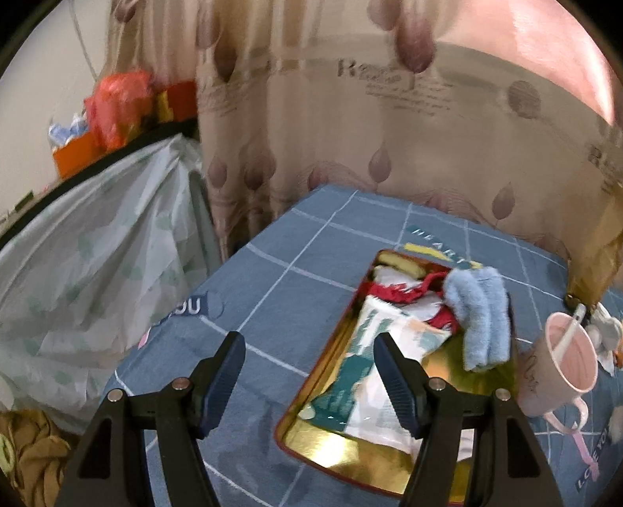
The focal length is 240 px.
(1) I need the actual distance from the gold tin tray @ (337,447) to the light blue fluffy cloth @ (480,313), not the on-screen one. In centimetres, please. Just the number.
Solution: 18.1
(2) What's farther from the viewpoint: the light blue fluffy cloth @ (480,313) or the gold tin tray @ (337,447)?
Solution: light blue fluffy cloth
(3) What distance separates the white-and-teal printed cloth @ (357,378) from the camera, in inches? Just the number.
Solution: 6.6
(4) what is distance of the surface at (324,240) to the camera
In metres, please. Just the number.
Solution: 0.377
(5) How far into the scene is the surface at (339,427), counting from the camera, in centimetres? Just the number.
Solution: 14.9
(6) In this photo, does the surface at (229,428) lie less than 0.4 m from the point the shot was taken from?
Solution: Yes
